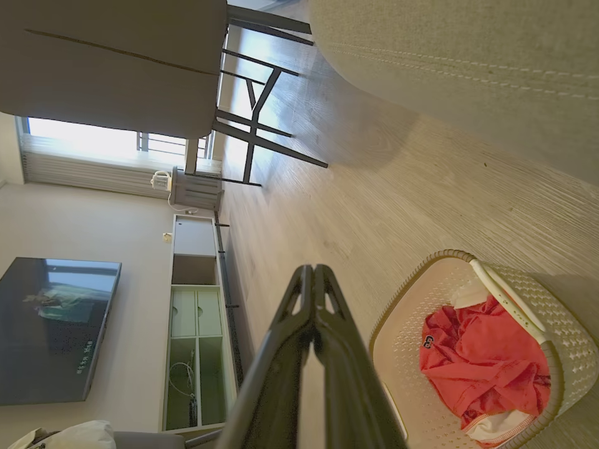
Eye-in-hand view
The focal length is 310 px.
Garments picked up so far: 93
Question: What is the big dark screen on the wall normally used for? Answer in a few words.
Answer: Watching shows or videos

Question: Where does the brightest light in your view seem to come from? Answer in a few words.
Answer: The window

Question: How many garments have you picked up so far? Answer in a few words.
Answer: 93 garments

Question: how far away is the laundry basket at 567,349 from the camera in this shot
(in metres)
Answer: 0.29 m

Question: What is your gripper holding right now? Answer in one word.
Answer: Nothing

